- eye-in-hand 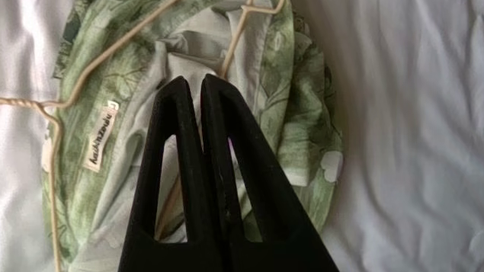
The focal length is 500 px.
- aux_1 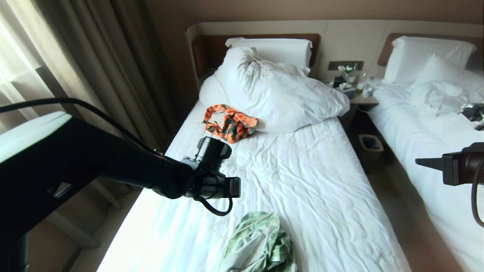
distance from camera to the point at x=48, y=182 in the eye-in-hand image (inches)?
about 15.5 inches
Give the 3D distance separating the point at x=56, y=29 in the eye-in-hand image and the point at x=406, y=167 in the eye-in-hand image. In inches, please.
about 14.7 inches
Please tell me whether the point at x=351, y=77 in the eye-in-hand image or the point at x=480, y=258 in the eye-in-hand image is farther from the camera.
the point at x=480, y=258 in the eye-in-hand image
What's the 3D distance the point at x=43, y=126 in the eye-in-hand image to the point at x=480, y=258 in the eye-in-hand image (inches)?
about 19.6 inches
